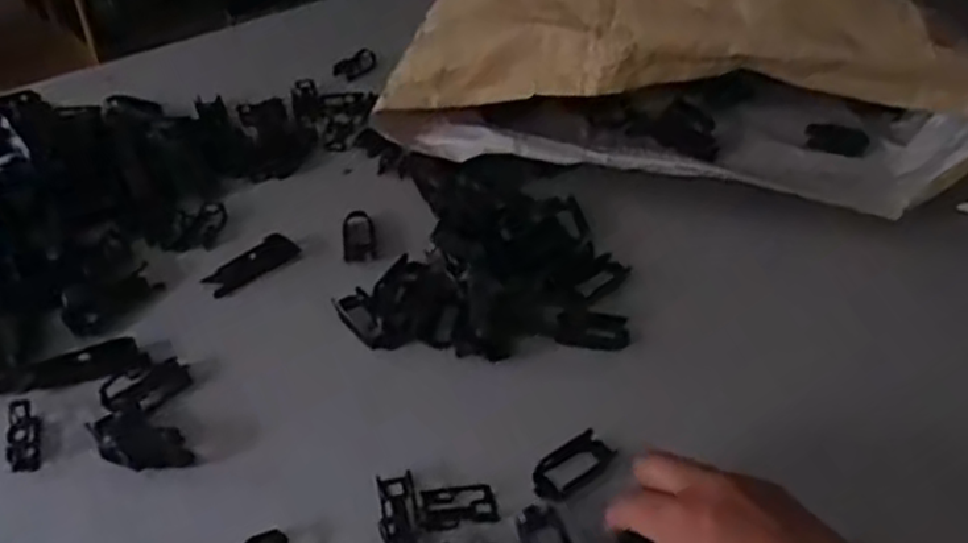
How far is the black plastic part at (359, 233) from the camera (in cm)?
62.5
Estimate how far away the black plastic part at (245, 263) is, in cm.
60.2
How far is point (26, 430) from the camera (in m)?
0.489
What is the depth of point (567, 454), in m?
0.488
